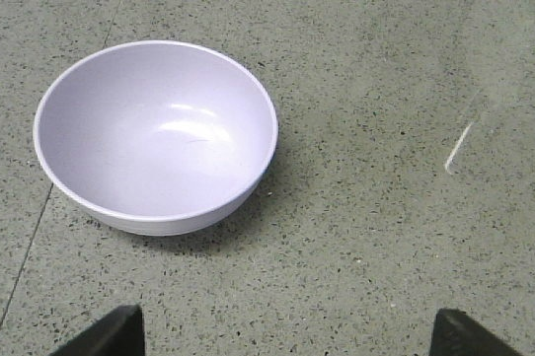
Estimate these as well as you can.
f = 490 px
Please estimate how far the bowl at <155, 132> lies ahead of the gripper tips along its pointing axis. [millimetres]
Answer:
Around 225 mm forward.
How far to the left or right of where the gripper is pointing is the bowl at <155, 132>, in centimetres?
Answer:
Roughly 8.8 cm to the left.
